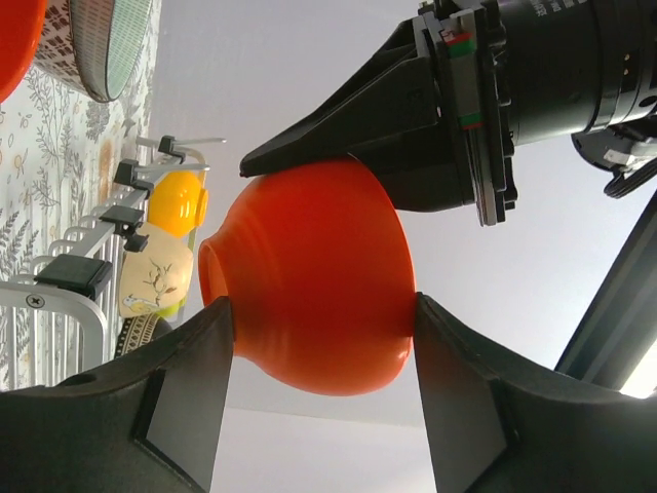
Would rotating the camera to the right push the white patterned bowl at pixel (92, 38) further from the centre of view?
1) yes
2) no
1
If the robot was trying to centre the white patterned bowl at pixel (92, 38), did its aim overshoot to the right?
1) yes
2) no
1
